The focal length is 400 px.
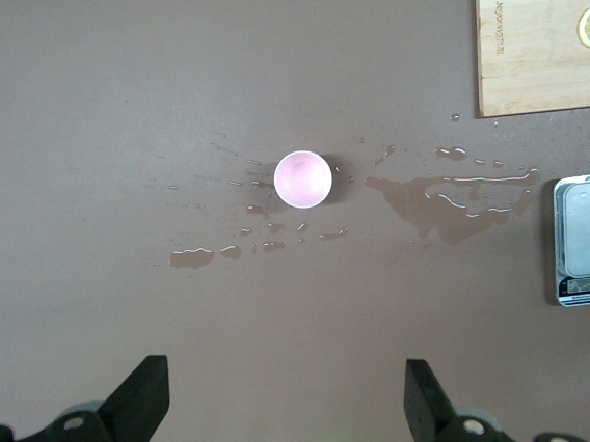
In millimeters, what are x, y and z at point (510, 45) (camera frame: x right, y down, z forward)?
(307, -251, 561)

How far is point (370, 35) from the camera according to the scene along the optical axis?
58.1 cm

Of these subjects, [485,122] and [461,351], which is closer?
[485,122]

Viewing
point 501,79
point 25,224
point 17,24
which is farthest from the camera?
point 25,224

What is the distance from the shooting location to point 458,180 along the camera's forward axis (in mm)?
607

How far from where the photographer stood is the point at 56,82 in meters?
0.62

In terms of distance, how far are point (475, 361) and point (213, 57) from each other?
0.64 meters

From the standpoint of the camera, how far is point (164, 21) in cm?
59.6

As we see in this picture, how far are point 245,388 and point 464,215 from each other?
0.46m

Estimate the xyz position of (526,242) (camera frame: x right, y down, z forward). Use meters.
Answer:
(0.365, 0.034, 0.616)

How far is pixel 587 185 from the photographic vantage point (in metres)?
0.56

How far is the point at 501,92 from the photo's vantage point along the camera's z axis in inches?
22.55

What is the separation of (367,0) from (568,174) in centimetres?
39.9

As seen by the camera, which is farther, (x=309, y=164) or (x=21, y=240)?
(x=21, y=240)

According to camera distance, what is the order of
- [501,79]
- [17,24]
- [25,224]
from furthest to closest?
[25,224], [17,24], [501,79]

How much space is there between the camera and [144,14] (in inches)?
23.48

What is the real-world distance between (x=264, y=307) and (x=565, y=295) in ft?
1.57

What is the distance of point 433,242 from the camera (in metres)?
0.63

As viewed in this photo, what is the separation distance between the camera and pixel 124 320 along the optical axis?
68.0cm

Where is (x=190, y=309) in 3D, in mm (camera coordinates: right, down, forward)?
(-172, 147, 670)

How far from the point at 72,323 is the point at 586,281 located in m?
0.83

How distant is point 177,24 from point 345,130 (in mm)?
289

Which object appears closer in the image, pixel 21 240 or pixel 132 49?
pixel 132 49
